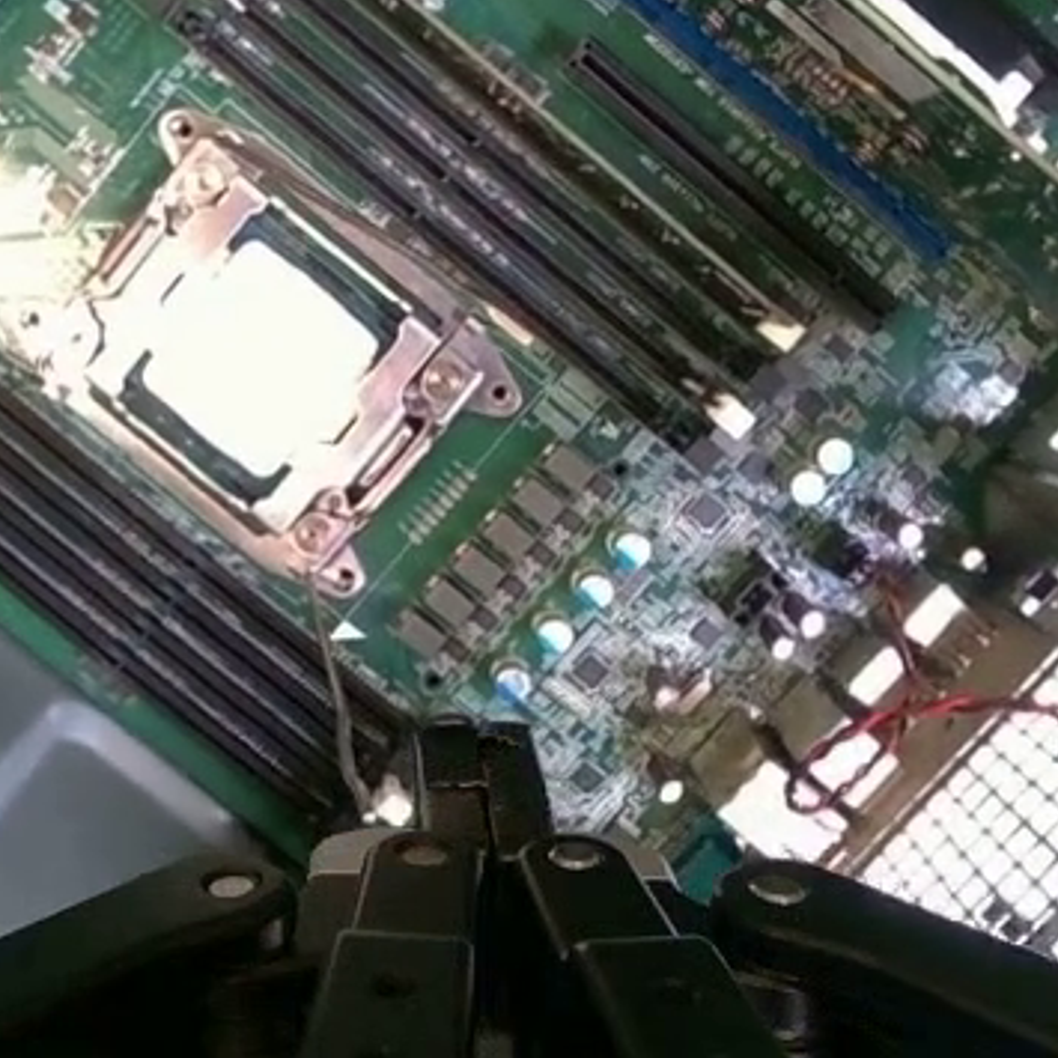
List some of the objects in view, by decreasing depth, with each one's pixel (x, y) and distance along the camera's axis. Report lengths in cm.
1. black cable: [359, 791], 27.4 cm
2. black RAM slot: [245, 49], 26.1 cm
3. black RAM slot: [743, 201], 25.1 cm

